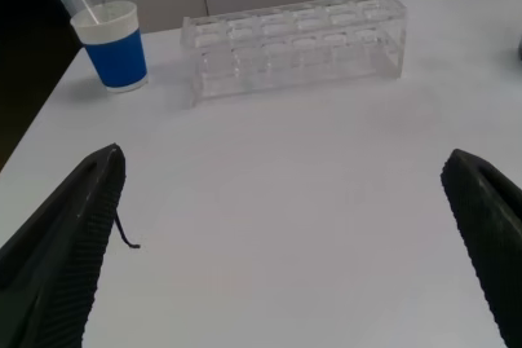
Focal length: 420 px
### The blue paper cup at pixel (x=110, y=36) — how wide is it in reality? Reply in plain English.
About 6.2 centimetres across.

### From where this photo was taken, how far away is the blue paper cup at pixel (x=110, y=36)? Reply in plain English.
Approximately 47.6 centimetres.

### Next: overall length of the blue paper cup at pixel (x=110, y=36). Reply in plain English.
Approximately 10.1 centimetres.

